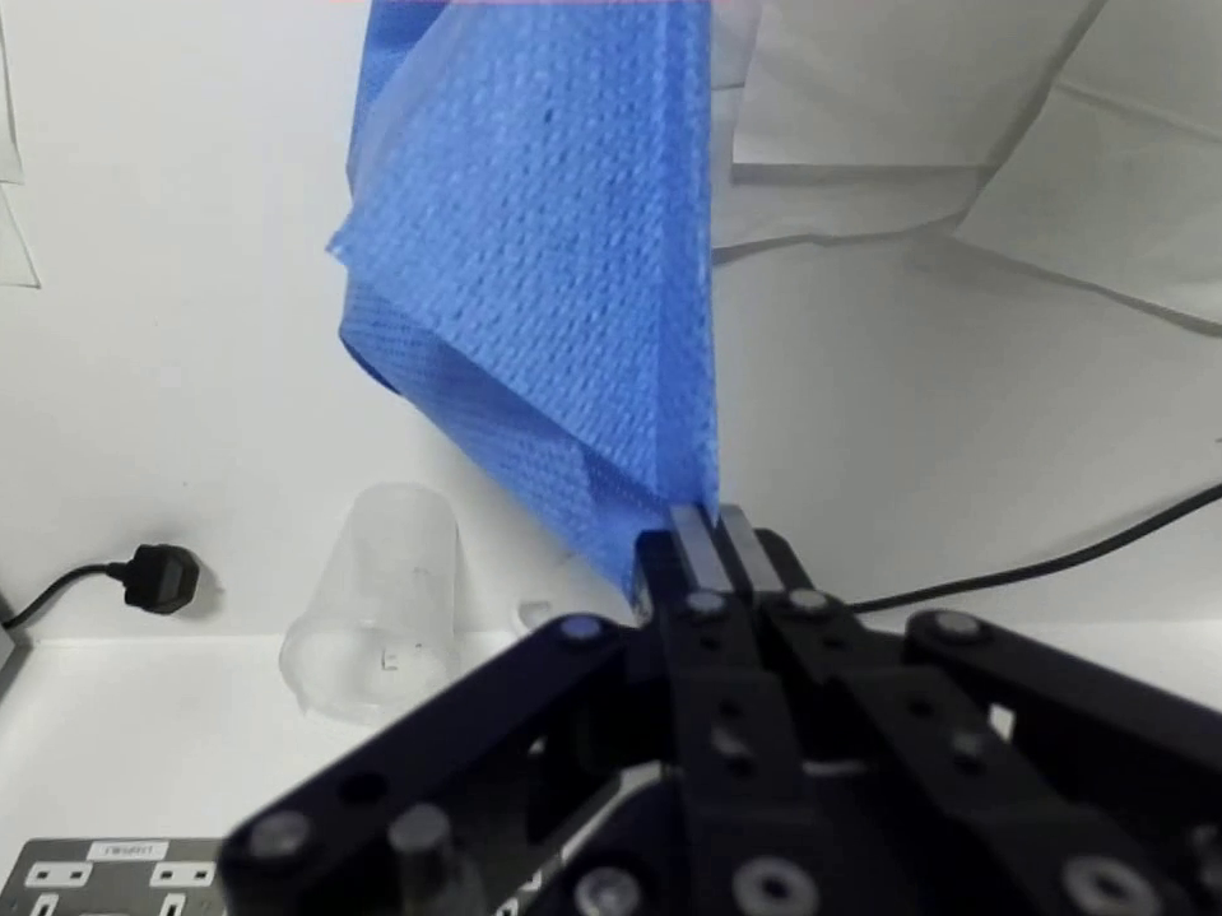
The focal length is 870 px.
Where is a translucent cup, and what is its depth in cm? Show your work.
Position in the image: (358, 686)
Edges: (338, 718), (447, 504)
Size in the image = sqrt((447 - 338)^2 + (718 - 504)^2) = 240 px
Actual size ≈ 14.8 cm
Distance = focal length * actual size / size in the image = 870 * 14.8 / 240 = 53.6 cm
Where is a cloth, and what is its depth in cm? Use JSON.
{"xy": [1174, 193], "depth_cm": 42.6}
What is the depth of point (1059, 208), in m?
0.438
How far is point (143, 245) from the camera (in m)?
0.472
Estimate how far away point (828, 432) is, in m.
0.536
